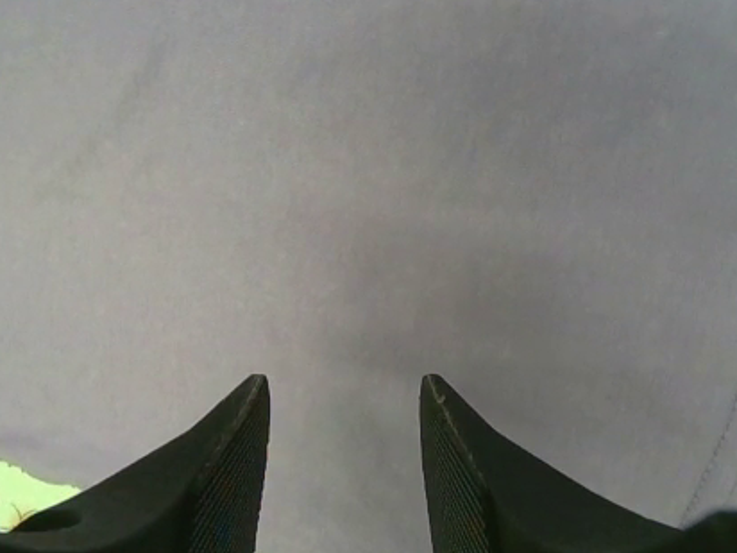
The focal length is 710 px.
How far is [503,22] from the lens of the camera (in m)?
0.16

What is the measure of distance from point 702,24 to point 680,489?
10.8 centimetres

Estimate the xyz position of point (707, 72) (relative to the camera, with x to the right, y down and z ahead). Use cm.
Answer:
(7.0, -4.2, 14.8)

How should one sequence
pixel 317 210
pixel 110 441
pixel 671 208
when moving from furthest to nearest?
pixel 110 441 → pixel 317 210 → pixel 671 208

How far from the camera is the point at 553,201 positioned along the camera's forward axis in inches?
6.48

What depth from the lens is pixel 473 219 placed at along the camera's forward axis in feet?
0.56

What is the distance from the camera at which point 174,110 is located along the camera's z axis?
7.44 inches

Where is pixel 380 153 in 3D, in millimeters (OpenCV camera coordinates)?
(3, -30, 175)

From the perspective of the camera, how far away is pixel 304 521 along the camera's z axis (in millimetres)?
212

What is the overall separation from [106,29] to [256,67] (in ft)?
0.15

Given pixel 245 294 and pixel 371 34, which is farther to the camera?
pixel 245 294

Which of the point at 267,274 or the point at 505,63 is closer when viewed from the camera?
the point at 505,63

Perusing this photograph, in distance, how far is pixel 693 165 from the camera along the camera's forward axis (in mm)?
153

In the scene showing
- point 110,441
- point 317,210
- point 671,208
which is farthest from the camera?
point 110,441

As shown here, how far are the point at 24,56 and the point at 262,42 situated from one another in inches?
2.98

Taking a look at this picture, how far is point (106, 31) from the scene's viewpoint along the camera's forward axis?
7.45 inches

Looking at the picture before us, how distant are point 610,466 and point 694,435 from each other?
0.070 feet

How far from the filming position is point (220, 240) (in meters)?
0.20

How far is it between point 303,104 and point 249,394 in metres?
0.08

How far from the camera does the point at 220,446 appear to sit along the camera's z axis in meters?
0.10

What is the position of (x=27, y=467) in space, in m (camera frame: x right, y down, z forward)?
(-0.122, 0.068, 0.244)

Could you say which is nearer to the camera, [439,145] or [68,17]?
[439,145]

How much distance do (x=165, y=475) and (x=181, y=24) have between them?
132 millimetres
